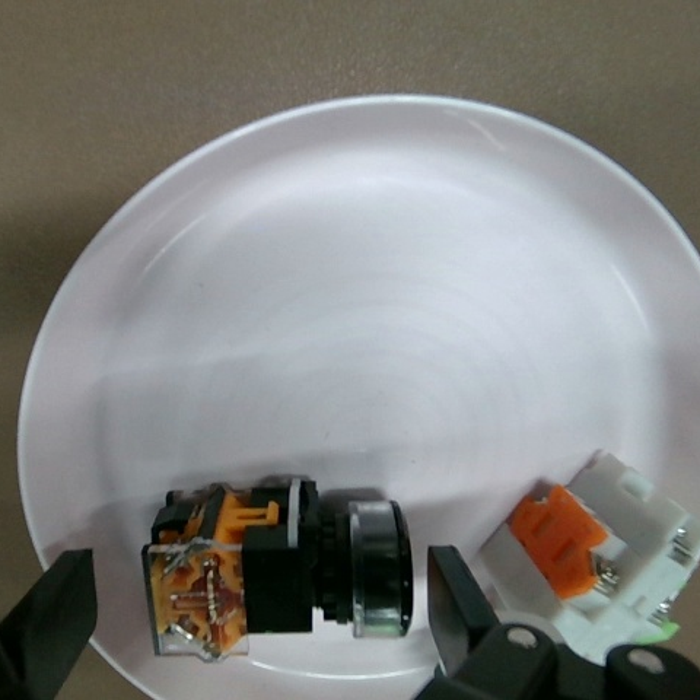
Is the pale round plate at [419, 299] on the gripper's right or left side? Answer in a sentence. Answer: Compared with the jaws, the pale round plate is off to the right.
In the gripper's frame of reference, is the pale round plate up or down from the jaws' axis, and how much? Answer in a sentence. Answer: In gripper coordinates, the vertical delta from the gripper's pointing axis to the pale round plate is 0.075 meters up.
